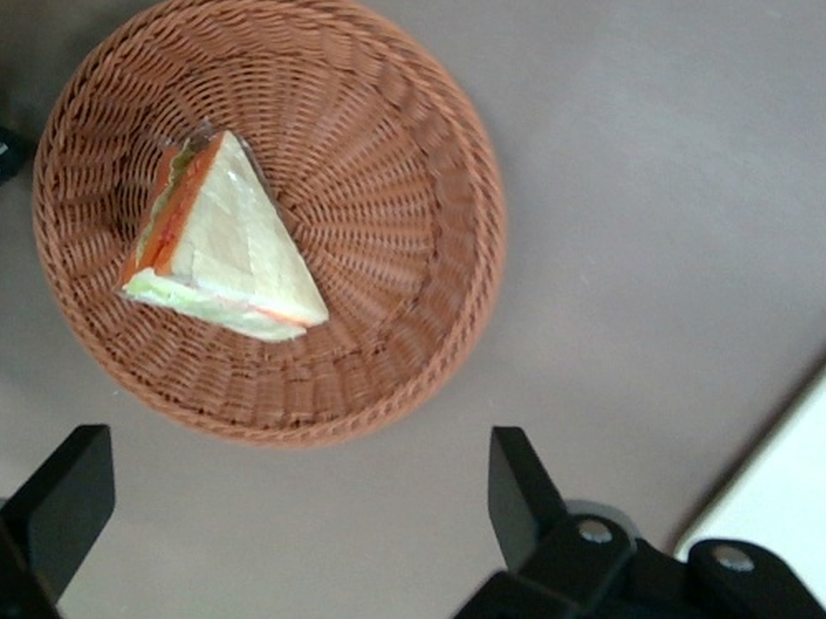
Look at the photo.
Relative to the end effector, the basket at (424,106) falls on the right.
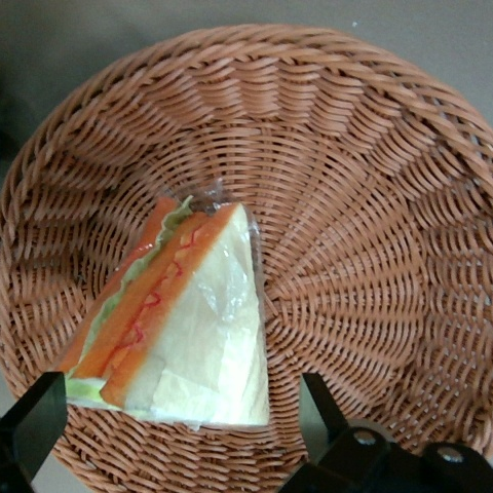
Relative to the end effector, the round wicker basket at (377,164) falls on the right.
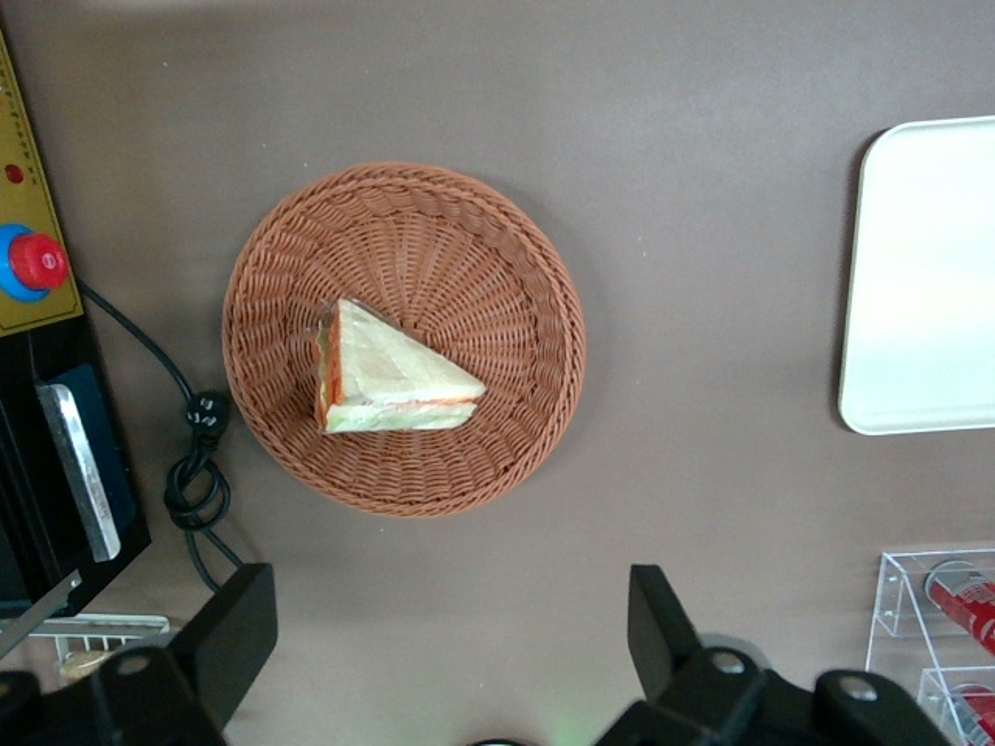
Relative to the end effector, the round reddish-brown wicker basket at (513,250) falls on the right.
